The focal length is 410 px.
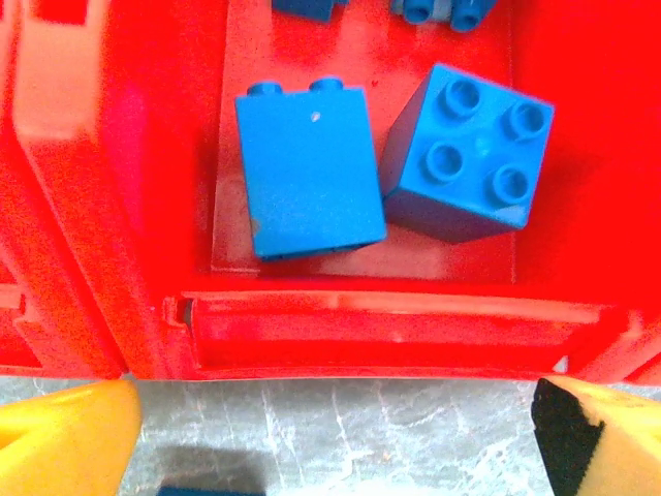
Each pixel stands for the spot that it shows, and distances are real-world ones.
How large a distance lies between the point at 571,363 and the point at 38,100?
0.11 metres

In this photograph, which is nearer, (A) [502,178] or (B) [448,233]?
(A) [502,178]

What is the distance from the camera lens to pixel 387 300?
0.08 m

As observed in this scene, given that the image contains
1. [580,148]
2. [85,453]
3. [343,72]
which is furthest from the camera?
[343,72]

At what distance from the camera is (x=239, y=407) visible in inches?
4.79

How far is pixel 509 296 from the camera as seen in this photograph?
3.37 inches

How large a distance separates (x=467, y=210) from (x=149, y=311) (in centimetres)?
7.0

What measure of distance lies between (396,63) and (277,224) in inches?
3.05

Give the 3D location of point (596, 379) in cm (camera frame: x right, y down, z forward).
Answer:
(6.7, 3.2, 10.0)

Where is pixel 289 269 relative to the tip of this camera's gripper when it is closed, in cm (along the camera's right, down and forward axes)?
(-1.2, -2.9, 3.0)

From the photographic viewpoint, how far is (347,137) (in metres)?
0.10

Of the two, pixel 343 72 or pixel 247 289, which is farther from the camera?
pixel 343 72

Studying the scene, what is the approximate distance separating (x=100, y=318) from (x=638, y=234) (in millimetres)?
111

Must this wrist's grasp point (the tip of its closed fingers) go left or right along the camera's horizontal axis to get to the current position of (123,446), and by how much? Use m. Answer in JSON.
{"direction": "left", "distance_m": 0.047}

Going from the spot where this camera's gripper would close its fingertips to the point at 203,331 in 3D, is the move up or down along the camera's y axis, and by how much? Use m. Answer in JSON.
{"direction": "up", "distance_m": 0.018}

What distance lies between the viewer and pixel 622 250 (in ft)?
0.30

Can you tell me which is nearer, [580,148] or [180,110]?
[180,110]

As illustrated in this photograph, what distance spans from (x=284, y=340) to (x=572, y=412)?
59mm

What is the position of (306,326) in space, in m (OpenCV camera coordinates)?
(-0.004, 0.016, 0.083)

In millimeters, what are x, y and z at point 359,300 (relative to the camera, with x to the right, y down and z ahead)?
(7, 10, 80)

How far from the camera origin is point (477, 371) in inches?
3.86

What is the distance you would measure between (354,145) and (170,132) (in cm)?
4.2

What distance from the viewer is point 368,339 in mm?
88

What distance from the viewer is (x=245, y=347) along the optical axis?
0.288 feet

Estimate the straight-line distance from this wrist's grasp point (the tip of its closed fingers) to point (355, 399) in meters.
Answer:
0.04

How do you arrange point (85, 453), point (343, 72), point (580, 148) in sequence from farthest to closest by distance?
1. point (343, 72)
2. point (580, 148)
3. point (85, 453)

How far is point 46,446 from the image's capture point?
0.07 meters
